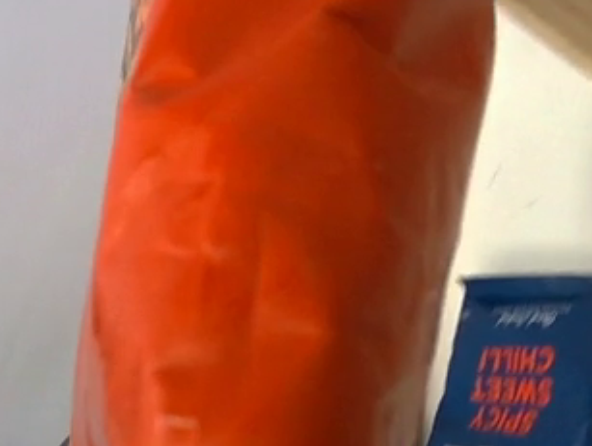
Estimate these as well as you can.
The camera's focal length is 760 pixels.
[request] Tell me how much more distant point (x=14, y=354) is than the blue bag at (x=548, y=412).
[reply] 35.6 cm.
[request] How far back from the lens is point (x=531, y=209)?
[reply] 49.8 cm.
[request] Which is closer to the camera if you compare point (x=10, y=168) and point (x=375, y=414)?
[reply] Point (x=375, y=414).
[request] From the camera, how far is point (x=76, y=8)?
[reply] 76.3 cm.
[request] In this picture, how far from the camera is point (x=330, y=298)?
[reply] 7.2 cm.
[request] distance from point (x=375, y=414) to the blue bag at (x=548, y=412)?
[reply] 33.9 cm.
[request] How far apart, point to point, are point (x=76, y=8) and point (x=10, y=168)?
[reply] 17.3 cm.
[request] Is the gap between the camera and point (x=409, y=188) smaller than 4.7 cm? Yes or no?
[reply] No.
